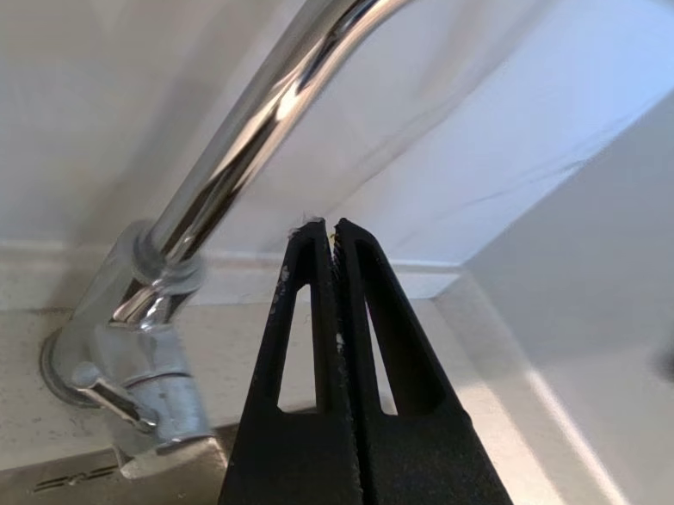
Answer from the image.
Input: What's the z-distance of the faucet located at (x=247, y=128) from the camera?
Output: Looks like 20.2 cm.
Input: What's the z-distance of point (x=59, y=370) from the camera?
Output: Looks like 30.8 cm.
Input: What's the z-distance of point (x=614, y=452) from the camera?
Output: Looks like 52.8 cm.
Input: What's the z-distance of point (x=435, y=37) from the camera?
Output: Looks like 34.3 cm.
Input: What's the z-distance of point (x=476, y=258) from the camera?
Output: Looks like 61.1 cm.
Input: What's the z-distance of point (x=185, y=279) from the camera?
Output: Looks like 25.3 cm.
